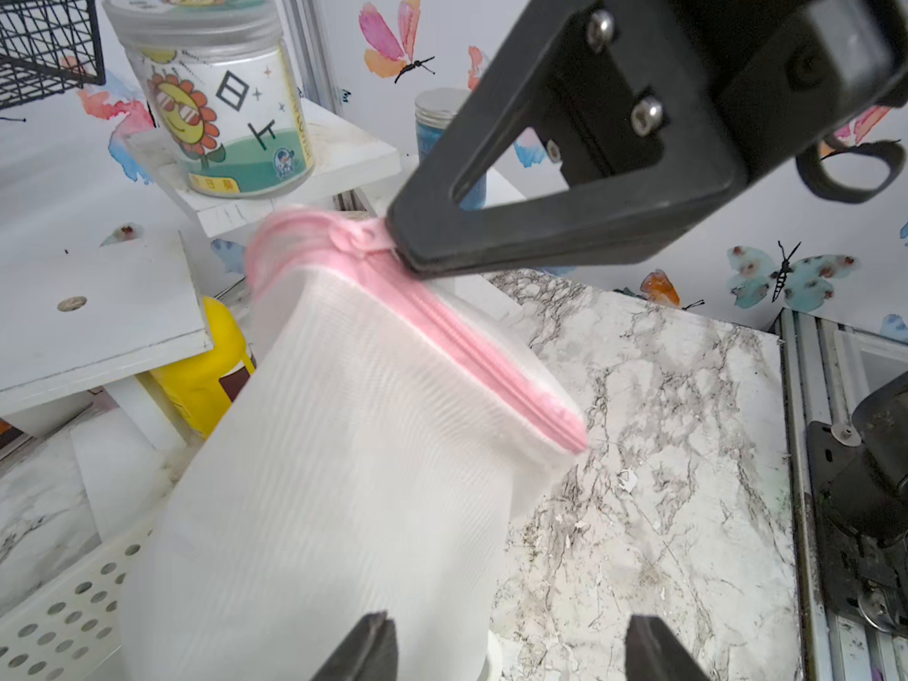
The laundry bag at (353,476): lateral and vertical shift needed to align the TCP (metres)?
0.038 m left; 0.022 m up
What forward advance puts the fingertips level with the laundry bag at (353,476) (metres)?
roughly 0.024 m
